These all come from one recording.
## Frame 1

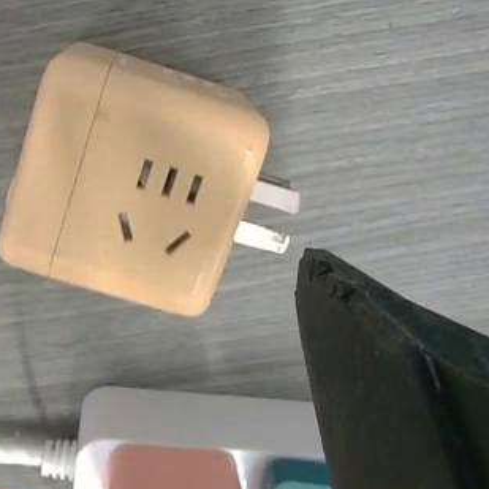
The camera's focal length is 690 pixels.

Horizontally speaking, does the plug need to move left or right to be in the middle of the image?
right
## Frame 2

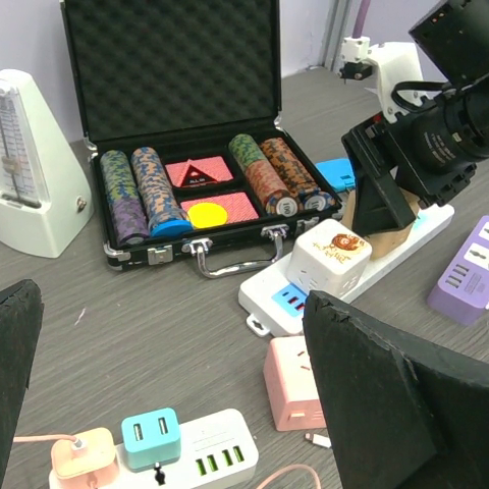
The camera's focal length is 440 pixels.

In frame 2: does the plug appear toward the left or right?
left
